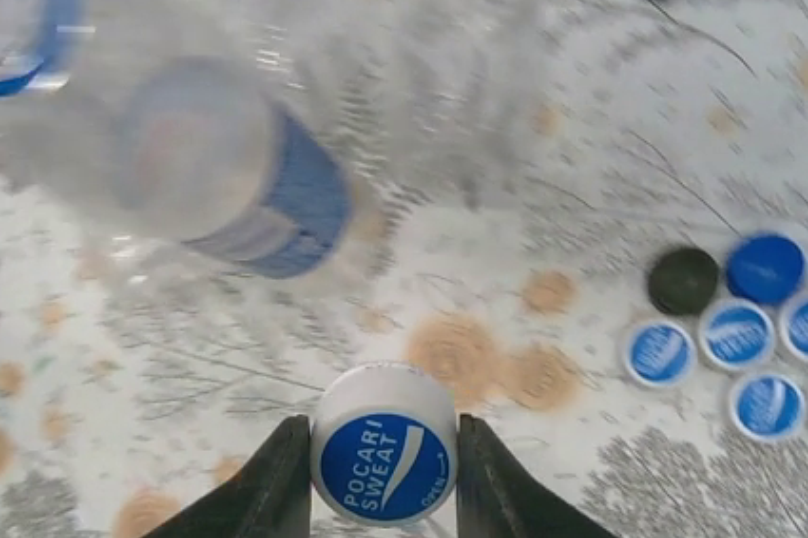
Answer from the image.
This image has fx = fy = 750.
- Picture a shutter sliding up over the image from the bottom. Which gets covered first: the blue cap at pixel column 763, row 270 or the blue-topped bottle cap at pixel column 767, row 400?
= the blue-topped bottle cap
- Would turning the camera right reduce the error in centring the blue-topped bottle cap at pixel column 767, row 400?
= yes
- If x were measured leftward from the right edge, which of the blue cap at pixel column 763, row 270 and the image centre would have the higher x, the object or the centre?
= the centre
